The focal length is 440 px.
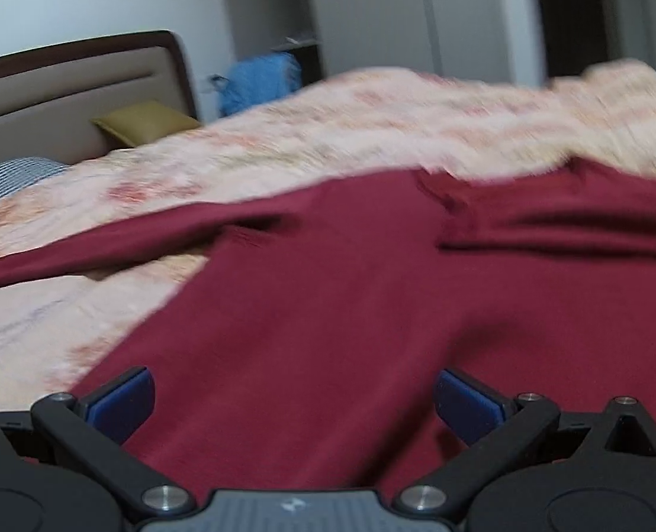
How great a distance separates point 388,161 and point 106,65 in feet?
5.838

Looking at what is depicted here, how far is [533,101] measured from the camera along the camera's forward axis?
3.169 ft

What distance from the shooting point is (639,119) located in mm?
601

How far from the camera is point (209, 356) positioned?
223 millimetres

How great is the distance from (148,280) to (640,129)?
0.718 m

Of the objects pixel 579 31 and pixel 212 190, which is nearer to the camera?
pixel 212 190

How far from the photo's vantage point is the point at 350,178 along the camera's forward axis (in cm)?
48.5

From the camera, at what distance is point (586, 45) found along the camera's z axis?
10.742ft

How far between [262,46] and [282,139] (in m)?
2.607

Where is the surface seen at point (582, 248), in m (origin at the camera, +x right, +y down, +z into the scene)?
(0.170, -0.011, 0.258)

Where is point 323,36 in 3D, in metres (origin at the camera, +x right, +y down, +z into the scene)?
(-0.009, -1.623, 2.832)

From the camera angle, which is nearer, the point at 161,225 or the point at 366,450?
the point at 366,450

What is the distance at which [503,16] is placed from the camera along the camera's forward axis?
2.292 m

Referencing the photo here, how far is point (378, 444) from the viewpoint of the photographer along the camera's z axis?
146 mm

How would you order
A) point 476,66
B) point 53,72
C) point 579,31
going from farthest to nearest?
point 579,31 > point 476,66 > point 53,72

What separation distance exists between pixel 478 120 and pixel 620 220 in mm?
600

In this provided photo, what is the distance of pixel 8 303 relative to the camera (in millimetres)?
330
